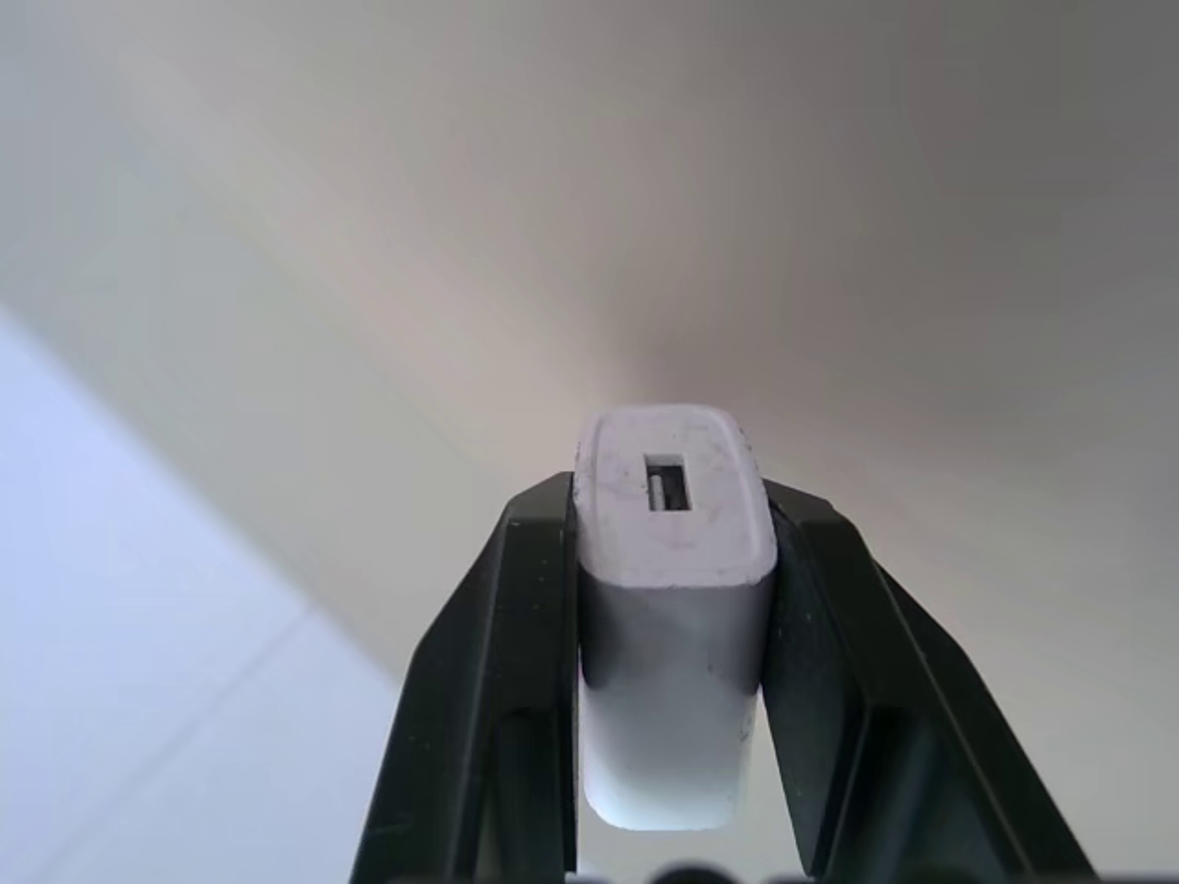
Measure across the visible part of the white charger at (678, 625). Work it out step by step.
Physical span ≈ 5.7 cm
Opposite edges: (672, 405), (684, 830)
Span in the image = √((684 − 672)² + (830 − 405)²) = 425 px
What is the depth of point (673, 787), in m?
0.09
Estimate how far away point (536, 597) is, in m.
0.07
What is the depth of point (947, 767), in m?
0.06
